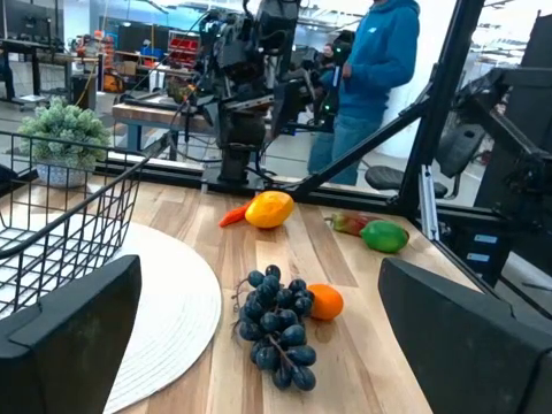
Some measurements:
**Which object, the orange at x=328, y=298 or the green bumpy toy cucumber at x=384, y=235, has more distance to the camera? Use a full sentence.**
Looking at the orange at x=328, y=298 and the green bumpy toy cucumber at x=384, y=235, the one further back is the green bumpy toy cucumber.

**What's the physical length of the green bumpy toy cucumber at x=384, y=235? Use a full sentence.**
Taking its longest dimension, the green bumpy toy cucumber at x=384, y=235 measures about 7.0cm.

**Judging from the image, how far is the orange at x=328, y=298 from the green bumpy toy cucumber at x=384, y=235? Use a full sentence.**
A straight line from the orange at x=328, y=298 to the green bumpy toy cucumber at x=384, y=235 would be 23.8cm long.

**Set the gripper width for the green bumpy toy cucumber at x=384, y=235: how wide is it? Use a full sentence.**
The breadth of the green bumpy toy cucumber at x=384, y=235 is about 5.0cm.

